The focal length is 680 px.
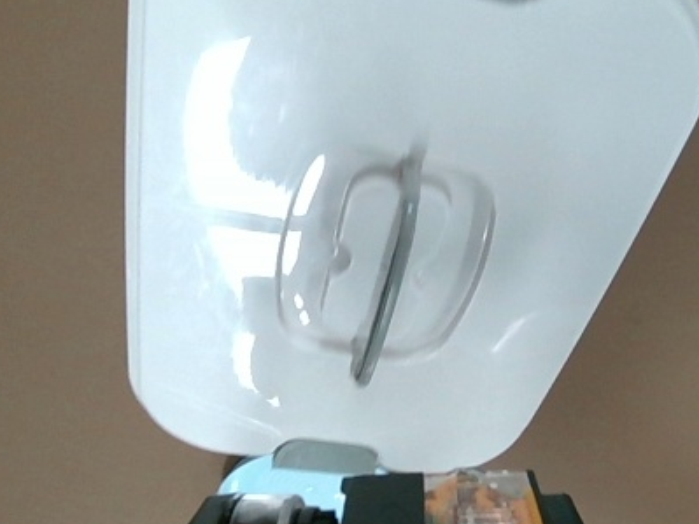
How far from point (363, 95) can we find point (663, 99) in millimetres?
127

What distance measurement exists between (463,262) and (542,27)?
4.72 inches

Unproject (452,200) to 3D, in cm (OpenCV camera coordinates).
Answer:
(4.8, -2.8, 31.1)

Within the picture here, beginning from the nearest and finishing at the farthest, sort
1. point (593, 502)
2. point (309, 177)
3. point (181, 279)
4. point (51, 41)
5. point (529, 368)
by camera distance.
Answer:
point (309, 177) → point (181, 279) → point (529, 368) → point (51, 41) → point (593, 502)

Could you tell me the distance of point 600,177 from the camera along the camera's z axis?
0.30 metres

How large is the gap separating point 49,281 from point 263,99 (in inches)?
13.22

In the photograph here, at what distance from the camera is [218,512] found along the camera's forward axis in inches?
5.78

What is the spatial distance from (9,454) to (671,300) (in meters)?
0.63

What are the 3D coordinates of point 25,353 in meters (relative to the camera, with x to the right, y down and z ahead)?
(-0.267, 0.076, 0.595)

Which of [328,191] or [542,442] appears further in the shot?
[542,442]

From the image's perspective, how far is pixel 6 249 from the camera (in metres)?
0.53

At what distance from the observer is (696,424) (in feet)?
2.15

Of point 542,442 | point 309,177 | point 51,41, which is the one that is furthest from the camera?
point 542,442

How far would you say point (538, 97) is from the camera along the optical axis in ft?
0.91

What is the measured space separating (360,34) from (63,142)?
0.28 m

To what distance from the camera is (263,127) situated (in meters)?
0.29

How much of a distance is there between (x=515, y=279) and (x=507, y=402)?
94 mm

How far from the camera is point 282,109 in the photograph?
0.28 meters

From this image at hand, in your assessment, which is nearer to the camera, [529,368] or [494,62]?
[494,62]

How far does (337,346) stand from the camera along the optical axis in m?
0.37

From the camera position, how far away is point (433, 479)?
145 mm

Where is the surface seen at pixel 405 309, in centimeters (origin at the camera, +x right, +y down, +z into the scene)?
(2.9, 2.5, 35.1)
